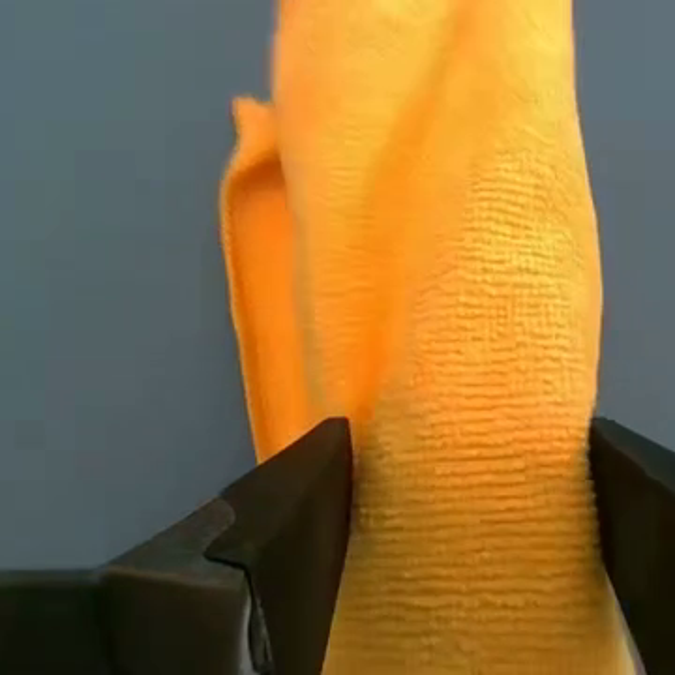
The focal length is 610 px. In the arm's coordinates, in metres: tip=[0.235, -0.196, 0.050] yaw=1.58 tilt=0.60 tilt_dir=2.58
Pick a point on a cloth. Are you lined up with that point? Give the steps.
Cloth: at (460, 282)
Spot straight below the gripper: (466, 449)
Gap right in the image ~ -0.006 m
Gap up in the image ~ 0.028 m
Image right, in the arm's axes = (cos(yaw), sin(yaw)) = (cos(1.58), sin(1.58)) = (-0.009, 1.000)
Image up, in the arm's axes = (-sin(yaw), cos(yaw)) = (-1.000, -0.009)
Move = gap right * image right + gap up * image up = -0.006 * (-0.009, 1.000) + 0.028 * (-1.000, -0.009) = (-0.028, -0.006) m
Target = tip + move = (0.235, -0.196) + (-0.028, -0.006) = (0.207, -0.202) m
Length of the move = sqrt((-0.028)**2 + (-0.006)**2) = 0.029 m
Lined up (within 0.02 m)? 0.029 >= 0.02, so no
